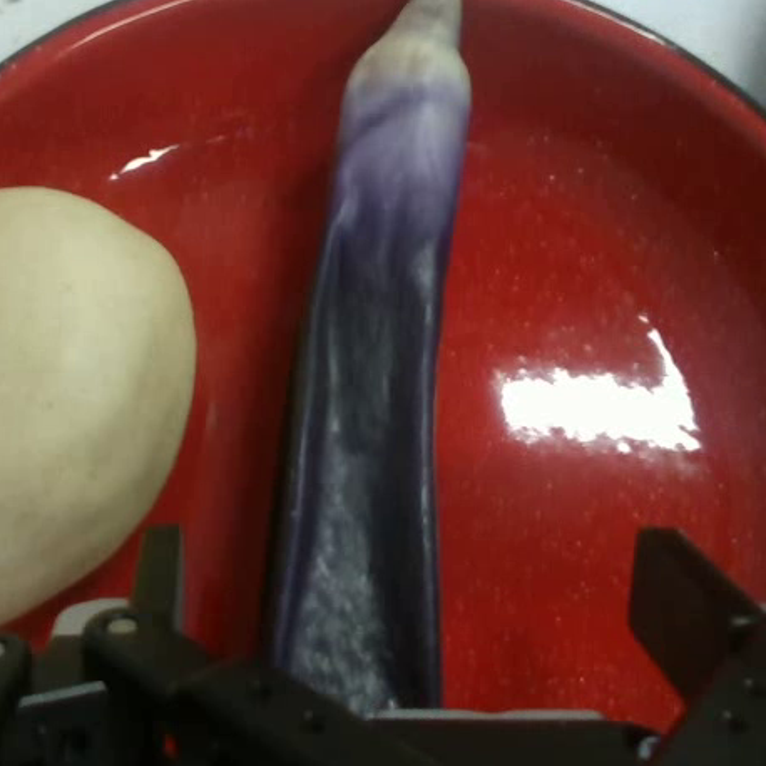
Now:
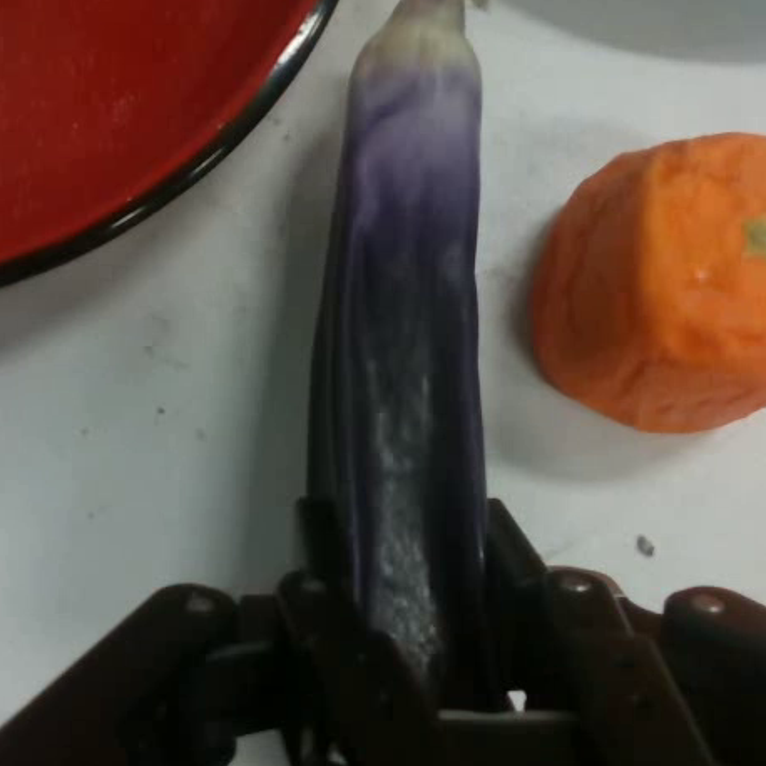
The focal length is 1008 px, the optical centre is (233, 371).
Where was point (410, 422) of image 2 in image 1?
moved
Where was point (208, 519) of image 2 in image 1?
out of view
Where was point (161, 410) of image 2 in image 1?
out of view
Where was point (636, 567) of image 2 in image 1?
out of view
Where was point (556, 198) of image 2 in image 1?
out of view
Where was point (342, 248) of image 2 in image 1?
moved
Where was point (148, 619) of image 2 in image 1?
on the gripper
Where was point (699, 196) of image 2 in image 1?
out of view
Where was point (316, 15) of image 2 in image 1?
out of view
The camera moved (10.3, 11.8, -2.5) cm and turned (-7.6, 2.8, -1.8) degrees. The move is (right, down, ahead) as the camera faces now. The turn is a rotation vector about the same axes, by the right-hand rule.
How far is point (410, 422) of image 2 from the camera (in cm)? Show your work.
In image 1: it moved, so can't triangulate
Depth: about 16.8 cm
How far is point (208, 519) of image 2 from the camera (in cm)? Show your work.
In image 1: out of view, so can't triangulate
Depth: about 23.7 cm
